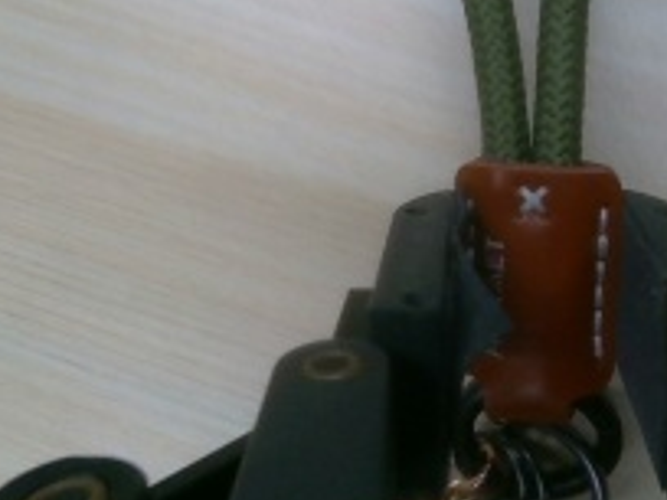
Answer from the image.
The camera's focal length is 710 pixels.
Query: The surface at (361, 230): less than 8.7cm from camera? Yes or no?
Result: No.
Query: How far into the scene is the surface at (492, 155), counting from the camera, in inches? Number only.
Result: 3.4
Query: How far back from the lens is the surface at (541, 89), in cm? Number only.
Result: 8.0
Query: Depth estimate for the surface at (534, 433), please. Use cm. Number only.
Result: 9.2
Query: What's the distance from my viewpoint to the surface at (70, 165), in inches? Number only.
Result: 5.8
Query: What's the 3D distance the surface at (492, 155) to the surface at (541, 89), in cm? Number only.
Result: 1.0
